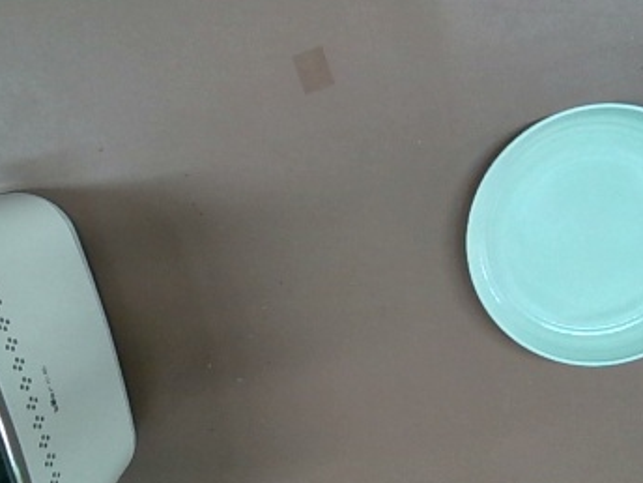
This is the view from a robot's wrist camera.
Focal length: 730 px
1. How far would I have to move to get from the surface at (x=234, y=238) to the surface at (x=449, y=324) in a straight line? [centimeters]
18.4 cm.
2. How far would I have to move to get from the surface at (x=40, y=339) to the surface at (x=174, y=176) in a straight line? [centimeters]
16.1 cm.
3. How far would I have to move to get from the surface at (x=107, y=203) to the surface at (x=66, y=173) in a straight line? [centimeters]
3.9 cm.
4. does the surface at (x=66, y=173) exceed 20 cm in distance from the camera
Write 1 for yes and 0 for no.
1
